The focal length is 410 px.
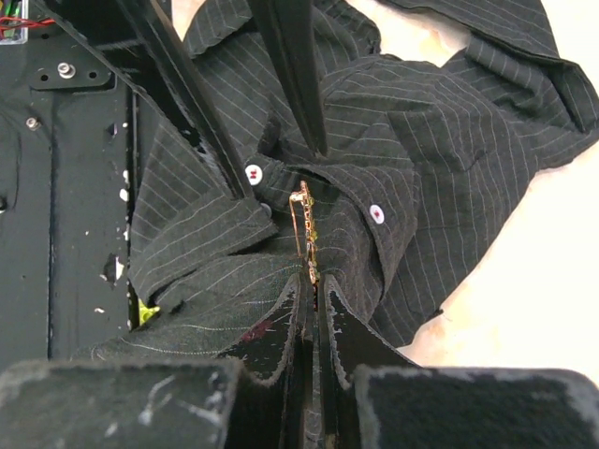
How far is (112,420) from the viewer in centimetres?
3.2

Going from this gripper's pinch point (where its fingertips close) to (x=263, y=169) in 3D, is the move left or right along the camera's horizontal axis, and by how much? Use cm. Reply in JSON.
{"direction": "left", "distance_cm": 2.5}

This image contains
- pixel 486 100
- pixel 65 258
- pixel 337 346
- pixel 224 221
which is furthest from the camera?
pixel 65 258

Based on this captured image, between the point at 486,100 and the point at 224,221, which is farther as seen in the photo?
the point at 486,100

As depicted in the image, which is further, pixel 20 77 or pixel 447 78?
pixel 20 77

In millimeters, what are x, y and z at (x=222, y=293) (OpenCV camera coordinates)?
(-35, 32, 190)

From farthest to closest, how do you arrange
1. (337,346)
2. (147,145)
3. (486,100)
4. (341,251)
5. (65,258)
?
1. (147,145)
2. (65,258)
3. (486,100)
4. (341,251)
5. (337,346)

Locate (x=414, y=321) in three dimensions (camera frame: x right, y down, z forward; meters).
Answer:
(0.087, 0.073, 0.302)

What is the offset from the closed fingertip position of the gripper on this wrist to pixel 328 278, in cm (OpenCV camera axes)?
(0.4, -0.4, -1.3)

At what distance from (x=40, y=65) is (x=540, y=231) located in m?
0.46

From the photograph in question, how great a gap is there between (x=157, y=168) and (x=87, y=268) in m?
0.10

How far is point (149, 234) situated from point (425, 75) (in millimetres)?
247

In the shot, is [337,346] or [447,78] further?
[447,78]

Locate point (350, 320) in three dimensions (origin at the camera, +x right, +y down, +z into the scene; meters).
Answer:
(0.013, 0.023, 0.098)

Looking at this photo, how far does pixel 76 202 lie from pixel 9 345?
120 millimetres

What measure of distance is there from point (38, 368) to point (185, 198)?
0.31m

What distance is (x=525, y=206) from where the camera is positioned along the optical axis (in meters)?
0.35

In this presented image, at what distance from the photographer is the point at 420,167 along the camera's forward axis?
277mm

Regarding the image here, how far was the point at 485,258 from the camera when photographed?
34.0 cm

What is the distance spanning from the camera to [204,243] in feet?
0.72

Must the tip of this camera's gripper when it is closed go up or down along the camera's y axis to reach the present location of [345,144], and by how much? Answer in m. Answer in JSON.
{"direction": "up", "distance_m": 0.081}

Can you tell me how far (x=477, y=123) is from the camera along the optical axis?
0.930 ft

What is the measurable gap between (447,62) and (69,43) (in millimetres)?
339

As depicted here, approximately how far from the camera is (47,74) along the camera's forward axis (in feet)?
1.19

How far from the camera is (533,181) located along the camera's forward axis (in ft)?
1.16

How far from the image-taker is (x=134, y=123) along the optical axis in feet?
1.21

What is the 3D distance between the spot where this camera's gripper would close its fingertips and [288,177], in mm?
83
